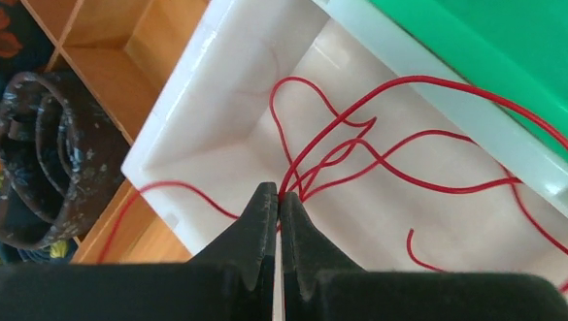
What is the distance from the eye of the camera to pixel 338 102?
0.212 meters

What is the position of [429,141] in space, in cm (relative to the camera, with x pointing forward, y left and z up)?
(19.4, -6.7, 0.9)

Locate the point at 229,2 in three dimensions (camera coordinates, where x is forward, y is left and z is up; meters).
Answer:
(0.142, 0.019, 0.054)

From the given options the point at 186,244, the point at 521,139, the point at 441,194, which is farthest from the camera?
the point at 441,194

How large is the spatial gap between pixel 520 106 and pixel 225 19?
0.317 ft

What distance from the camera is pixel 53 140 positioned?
26.1cm

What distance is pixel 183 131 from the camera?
180 mm

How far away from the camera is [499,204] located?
185 millimetres

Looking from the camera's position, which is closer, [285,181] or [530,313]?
[530,313]

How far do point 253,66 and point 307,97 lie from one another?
1.78 inches

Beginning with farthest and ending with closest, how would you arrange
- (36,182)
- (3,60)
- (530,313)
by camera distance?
1. (36,182)
2. (3,60)
3. (530,313)

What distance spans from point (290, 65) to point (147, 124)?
0.078 metres

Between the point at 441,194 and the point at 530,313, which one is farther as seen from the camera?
the point at 441,194

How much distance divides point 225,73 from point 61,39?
0.121m

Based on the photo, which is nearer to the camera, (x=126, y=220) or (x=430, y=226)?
(x=430, y=226)

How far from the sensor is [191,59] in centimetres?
15.5

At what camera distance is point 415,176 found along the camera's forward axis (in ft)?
0.660

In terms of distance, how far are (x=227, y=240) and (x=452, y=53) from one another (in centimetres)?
7.5

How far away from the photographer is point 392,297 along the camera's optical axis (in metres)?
0.034

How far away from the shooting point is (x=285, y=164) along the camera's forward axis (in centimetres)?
23.3

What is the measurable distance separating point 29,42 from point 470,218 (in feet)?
0.818

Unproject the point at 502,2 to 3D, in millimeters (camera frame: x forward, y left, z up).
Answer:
(167, -89, 64)

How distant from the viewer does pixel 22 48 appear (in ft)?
0.745
